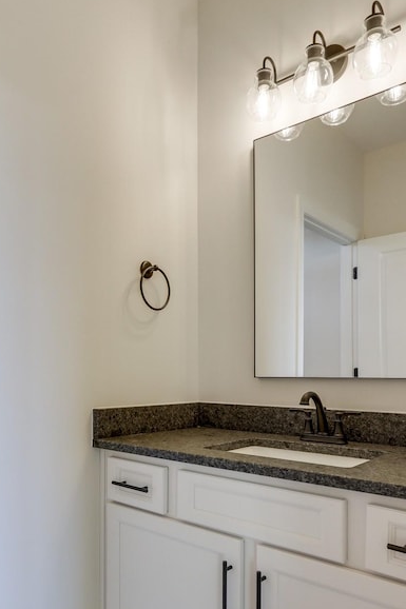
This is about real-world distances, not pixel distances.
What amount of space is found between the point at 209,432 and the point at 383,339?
735mm

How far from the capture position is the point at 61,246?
5.47 ft

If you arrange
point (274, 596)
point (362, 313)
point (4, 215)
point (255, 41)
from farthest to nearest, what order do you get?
point (255, 41) > point (362, 313) > point (4, 215) > point (274, 596)

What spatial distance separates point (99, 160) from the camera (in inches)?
72.8

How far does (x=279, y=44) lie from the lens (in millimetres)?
2125

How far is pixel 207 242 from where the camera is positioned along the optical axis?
7.46 feet

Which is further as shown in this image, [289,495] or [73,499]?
[73,499]

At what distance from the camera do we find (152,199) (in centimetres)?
208

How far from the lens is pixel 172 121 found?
2224 millimetres

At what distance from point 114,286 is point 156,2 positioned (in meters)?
1.21

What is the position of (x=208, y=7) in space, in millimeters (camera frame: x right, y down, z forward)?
(10, -1273, 2390)

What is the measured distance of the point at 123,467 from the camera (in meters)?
1.62

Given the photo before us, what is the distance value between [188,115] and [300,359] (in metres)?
1.18

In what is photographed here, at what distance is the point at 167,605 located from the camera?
1443 millimetres

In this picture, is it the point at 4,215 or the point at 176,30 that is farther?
the point at 176,30

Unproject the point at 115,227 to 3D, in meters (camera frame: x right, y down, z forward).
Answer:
(-0.33, -0.28, 1.89)

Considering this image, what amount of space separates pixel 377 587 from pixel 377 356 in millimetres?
817

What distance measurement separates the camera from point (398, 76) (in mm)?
1807

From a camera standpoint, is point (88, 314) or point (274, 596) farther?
point (88, 314)

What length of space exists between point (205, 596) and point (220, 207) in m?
1.52

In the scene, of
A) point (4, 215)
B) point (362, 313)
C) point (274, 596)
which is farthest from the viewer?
point (362, 313)

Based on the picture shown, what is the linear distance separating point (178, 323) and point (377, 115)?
103cm

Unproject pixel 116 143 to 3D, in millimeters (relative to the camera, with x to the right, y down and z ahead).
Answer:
(-325, -584, 1932)
